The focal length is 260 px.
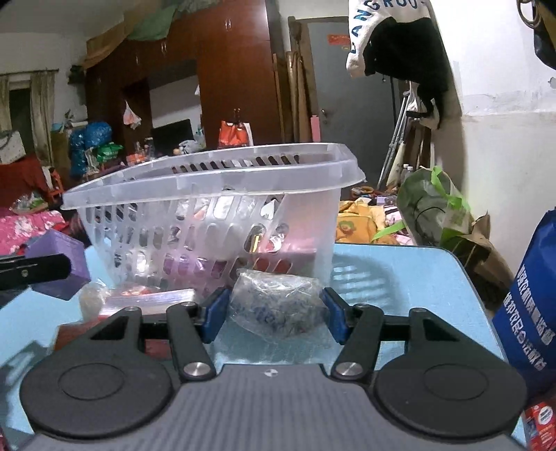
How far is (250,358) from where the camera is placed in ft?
0.56

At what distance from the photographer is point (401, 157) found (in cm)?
148.1

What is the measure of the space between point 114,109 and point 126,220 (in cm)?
340.4

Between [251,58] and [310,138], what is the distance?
100.8 centimetres

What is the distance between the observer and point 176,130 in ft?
9.07

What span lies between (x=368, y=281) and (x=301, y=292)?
15.4 cm

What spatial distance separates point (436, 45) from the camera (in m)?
0.76

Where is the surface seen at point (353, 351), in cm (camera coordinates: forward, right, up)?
(6.4, 2.1, -3.3)

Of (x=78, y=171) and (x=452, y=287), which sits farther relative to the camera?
(x=78, y=171)

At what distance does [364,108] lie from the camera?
2237 mm

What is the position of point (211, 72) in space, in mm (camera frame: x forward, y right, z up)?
(2123, -624, 1557)

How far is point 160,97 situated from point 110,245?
3484mm

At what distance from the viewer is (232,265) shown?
19.2 centimetres

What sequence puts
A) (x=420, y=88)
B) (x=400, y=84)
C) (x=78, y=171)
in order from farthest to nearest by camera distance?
1. (x=78, y=171)
2. (x=400, y=84)
3. (x=420, y=88)

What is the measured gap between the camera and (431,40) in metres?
0.76

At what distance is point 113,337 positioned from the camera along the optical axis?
6.9 centimetres

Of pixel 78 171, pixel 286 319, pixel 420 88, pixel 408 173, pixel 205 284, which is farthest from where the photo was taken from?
pixel 78 171

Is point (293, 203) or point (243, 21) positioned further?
point (243, 21)

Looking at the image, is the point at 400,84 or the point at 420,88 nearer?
the point at 420,88

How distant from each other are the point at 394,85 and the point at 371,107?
0.36 m

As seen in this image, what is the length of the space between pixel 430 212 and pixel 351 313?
2.843ft

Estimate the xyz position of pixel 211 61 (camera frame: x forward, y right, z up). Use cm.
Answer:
(207.2, -63.3, 167.3)

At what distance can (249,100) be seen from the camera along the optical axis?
215.8 centimetres
